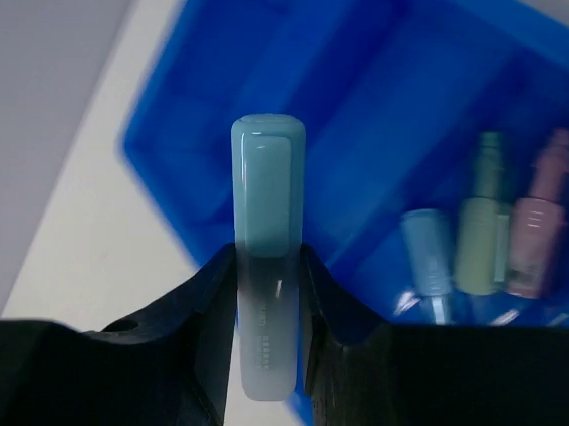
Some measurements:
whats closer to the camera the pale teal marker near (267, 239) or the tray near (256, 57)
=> The pale teal marker, by the look of it.
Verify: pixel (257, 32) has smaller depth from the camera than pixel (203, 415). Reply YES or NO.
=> NO
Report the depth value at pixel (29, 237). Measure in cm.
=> 56.6 cm from the camera.
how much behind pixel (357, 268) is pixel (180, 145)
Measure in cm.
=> 5.7 cm.
